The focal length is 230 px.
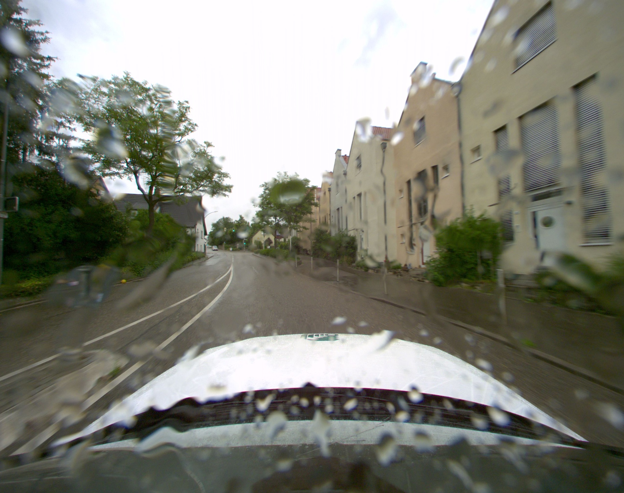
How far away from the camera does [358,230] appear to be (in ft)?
57.0

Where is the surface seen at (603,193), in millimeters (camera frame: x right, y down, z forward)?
(6686, -1183, 5444)

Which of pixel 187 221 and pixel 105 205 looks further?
pixel 187 221

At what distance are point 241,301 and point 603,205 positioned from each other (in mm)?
9445

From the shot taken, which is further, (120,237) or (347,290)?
(120,237)

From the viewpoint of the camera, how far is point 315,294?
296 inches

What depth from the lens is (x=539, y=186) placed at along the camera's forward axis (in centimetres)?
690

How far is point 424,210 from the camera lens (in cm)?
1200

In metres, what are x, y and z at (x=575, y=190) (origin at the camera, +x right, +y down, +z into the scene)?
(6.64, -1.39, 5.99)

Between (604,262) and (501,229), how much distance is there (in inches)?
119

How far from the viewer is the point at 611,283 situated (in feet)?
15.7

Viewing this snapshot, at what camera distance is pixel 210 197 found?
18.2 meters

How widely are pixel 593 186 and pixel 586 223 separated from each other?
2.92 ft

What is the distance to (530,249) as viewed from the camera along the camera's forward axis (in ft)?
23.5

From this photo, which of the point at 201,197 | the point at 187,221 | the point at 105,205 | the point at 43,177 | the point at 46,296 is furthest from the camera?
the point at 187,221

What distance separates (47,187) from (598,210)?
2069 cm

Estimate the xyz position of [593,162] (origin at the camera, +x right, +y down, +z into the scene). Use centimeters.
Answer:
(675, -199, 570)

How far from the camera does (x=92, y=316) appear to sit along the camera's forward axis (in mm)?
5821

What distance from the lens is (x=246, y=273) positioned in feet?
47.0

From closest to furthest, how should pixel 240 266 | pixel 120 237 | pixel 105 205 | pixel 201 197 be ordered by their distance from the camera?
1. pixel 105 205
2. pixel 120 237
3. pixel 240 266
4. pixel 201 197

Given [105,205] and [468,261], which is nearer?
[468,261]

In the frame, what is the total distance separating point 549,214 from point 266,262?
19.4 meters

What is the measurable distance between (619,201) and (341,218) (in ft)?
55.1
